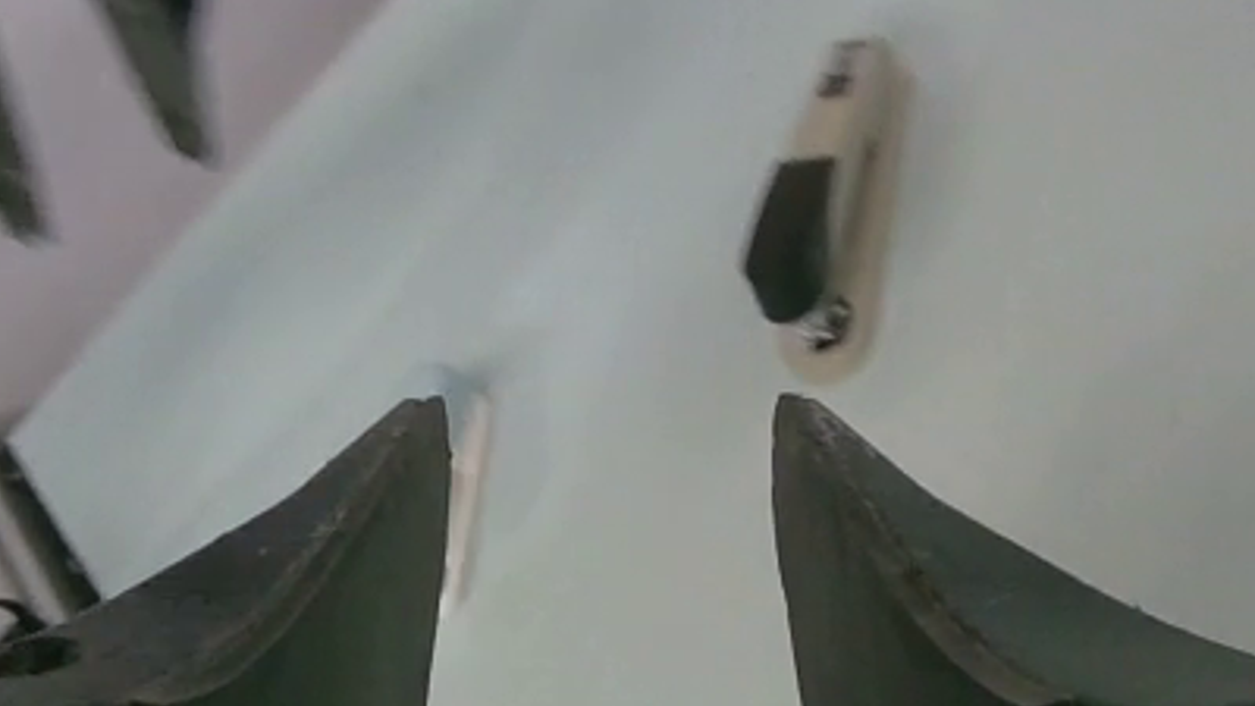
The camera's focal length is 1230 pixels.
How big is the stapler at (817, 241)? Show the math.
Physical span ≈ 14.6 cm
Endpoints: (799, 373), (845, 41)
Span in the image = √((845 - 799)² + (373 - 41)²) = 335 px
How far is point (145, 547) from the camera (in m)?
0.651
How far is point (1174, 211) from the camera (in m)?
0.443
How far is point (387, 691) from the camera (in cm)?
10.8
